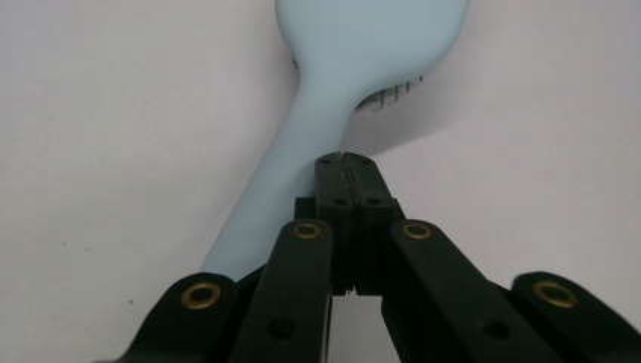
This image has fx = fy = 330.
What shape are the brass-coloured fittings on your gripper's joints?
Round, like rings
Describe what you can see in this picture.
A light blue hairbrush lies bristles-down on a plain white surface, with your closed black gripper in front of its handle.
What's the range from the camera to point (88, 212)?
Roughly 0.123 metres.
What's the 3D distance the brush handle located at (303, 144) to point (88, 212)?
Roughly 0.089 metres.
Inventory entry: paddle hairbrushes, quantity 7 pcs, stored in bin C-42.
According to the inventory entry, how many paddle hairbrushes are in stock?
7 pcs
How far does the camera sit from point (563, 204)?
Roughly 0.136 metres.
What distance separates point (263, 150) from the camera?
Roughly 0.136 metres.
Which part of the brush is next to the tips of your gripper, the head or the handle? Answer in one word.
Handle
